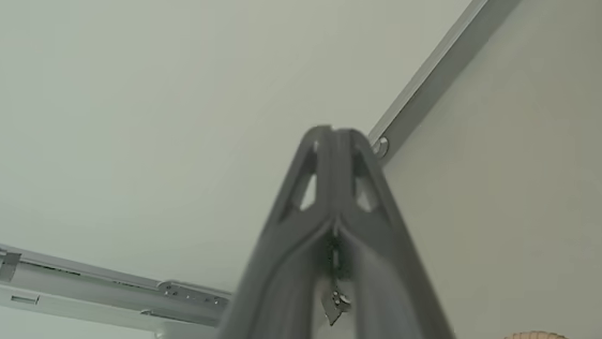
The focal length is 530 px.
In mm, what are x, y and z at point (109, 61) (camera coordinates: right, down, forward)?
(-249, -140, 678)

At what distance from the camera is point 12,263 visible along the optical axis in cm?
85.7

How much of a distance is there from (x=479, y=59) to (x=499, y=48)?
0.132ft

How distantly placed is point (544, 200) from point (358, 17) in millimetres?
322

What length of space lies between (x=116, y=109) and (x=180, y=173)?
0.144 m

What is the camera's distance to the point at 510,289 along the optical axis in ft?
1.996

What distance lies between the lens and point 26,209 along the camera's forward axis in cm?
82.5

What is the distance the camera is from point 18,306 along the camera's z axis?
0.776 m

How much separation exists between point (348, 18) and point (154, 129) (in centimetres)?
31.7

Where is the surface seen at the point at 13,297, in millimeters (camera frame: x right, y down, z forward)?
(-406, 179, 778)

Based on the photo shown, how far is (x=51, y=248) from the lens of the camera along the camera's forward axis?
2.905 feet

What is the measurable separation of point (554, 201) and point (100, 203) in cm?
64.6

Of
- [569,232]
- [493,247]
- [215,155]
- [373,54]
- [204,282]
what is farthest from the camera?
[204,282]

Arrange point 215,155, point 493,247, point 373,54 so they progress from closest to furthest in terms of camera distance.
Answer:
point 493,247
point 373,54
point 215,155

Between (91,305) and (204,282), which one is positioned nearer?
(91,305)

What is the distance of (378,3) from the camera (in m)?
0.672

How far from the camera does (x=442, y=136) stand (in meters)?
0.783

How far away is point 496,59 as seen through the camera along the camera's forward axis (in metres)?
0.730

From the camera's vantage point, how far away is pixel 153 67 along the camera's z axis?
27.31 inches

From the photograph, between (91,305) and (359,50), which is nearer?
(359,50)

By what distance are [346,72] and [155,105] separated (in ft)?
0.892

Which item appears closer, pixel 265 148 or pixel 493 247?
pixel 493 247

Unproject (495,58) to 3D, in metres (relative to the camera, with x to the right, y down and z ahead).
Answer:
(0.279, -0.158, 0.730)
